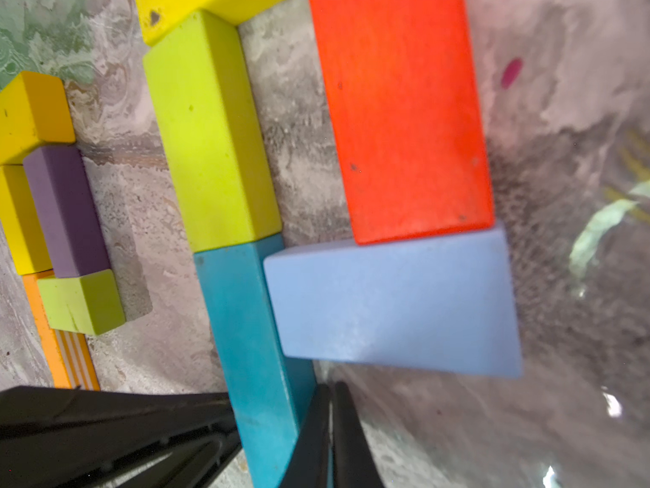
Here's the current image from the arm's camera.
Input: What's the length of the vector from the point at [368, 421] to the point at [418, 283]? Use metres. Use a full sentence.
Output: A string stretched from the point at [368, 421] to the point at [418, 283] would measure 0.058 m.
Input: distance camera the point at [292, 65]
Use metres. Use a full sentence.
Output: Measured from the camera, the point at [292, 65] is 0.081 m away.
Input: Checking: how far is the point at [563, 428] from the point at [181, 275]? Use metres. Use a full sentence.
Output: A string stretched from the point at [563, 428] to the point at [181, 275] would measure 0.138 m.
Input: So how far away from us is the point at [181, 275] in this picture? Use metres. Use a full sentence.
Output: Looking through the camera, the point at [181, 275] is about 0.129 m away.
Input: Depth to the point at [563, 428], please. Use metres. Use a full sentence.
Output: The distance between the lens and the point at [563, 428] is 0.068 m.
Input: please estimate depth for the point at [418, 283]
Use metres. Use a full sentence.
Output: The point at [418, 283] sits 0.062 m from the camera.
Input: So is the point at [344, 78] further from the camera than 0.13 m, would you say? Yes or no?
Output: No
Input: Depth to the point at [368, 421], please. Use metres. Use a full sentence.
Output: Measured from the camera, the point at [368, 421] is 0.096 m away.
